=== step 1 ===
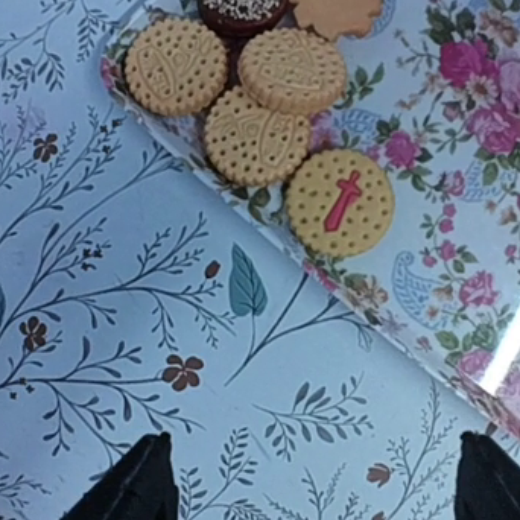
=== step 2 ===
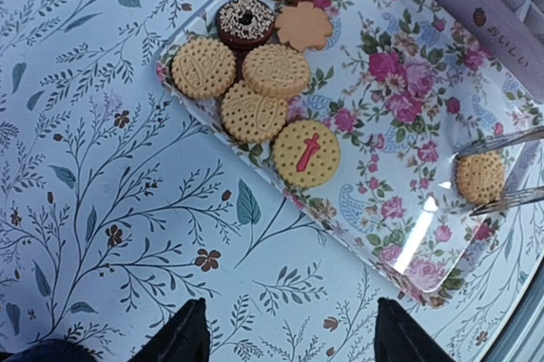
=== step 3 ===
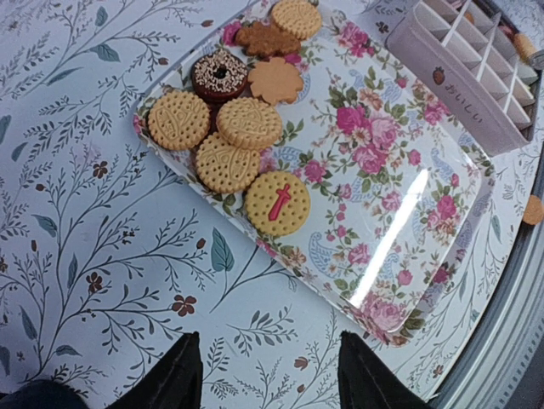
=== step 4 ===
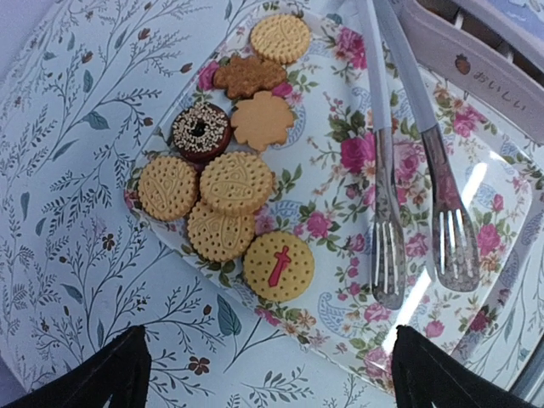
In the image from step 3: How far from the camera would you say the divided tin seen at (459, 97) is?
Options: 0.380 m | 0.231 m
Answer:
0.231 m
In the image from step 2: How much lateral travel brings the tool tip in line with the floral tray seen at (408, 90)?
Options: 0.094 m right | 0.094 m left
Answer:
0.094 m right
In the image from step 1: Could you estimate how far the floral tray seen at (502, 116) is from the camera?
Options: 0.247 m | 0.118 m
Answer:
0.247 m
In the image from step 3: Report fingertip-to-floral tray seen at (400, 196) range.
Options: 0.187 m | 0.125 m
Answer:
0.187 m
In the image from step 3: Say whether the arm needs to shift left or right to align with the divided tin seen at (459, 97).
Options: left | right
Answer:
right
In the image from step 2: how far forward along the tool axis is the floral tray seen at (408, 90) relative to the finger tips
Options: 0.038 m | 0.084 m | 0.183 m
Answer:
0.183 m
